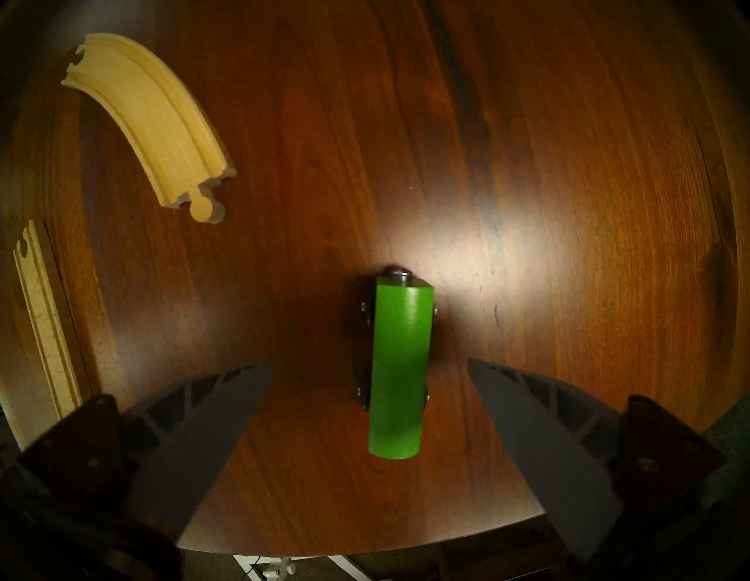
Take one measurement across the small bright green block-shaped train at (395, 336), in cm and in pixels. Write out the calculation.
Real size ≈ 7.8 cm
Edge pixels: (386, 458), (401, 268)
Apparent size = √((401 − 386)² + (458 − 268)²) = 191 px
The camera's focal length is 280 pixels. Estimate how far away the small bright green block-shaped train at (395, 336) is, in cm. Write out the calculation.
Depth = focal length × real size ÷ apparent size = 280 × 7.8 ÷ 191 = 11.4 cm
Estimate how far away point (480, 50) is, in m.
0.121
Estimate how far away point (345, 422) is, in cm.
15.0
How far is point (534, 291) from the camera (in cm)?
13.7
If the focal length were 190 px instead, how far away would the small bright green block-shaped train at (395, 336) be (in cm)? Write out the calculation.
Depth = focal length × real size ÷ apparent size = 190 × 7.8 ÷ 191 = 7.8 cm
